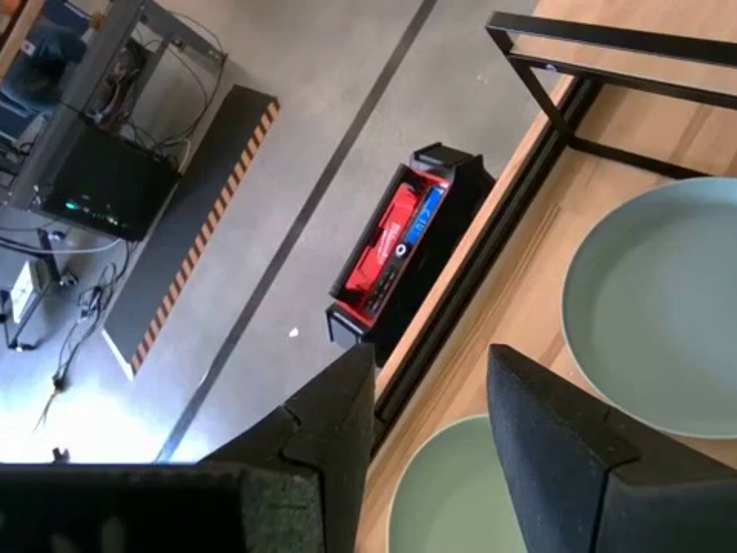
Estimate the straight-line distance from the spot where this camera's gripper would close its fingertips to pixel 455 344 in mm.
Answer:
367

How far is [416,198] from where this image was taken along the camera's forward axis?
45.27 inches

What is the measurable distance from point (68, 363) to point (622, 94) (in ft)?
10.847

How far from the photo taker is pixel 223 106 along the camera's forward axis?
2745 millimetres

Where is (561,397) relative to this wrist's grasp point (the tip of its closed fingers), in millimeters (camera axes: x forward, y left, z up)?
(-32, -15, 1)

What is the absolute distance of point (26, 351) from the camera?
3.396 meters

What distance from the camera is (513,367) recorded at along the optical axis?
89 millimetres

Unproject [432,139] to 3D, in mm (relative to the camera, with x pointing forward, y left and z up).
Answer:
(1754, -227, 486)

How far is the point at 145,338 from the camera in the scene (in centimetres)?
254.9

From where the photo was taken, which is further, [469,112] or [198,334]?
[198,334]

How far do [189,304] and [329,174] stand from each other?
3.119 ft

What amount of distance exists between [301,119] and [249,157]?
348 mm

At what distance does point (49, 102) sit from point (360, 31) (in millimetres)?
1613

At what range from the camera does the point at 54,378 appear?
3.034 meters

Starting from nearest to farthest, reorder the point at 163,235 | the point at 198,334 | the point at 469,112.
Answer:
the point at 469,112, the point at 198,334, the point at 163,235

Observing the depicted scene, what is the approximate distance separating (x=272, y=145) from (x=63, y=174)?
108.0cm

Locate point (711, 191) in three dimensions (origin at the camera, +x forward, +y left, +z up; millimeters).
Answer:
(357, -257, 64)

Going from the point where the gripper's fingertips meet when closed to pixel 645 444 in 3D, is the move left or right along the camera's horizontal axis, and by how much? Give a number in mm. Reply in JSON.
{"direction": "right", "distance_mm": 21}

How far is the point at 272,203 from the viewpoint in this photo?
2.224 m

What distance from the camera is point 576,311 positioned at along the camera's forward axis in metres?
0.394

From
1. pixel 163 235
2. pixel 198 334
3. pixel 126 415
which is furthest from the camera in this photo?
pixel 163 235

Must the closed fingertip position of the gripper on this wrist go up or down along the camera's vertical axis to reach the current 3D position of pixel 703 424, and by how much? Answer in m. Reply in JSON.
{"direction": "down", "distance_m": 0.083}

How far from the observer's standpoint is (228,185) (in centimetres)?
248.5

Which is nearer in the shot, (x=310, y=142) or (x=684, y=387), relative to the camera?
(x=684, y=387)

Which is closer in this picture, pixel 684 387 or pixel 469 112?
pixel 684 387

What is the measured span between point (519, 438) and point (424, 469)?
364 mm

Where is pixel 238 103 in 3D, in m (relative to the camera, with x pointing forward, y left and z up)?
(2.664, 0.684, 0.914)
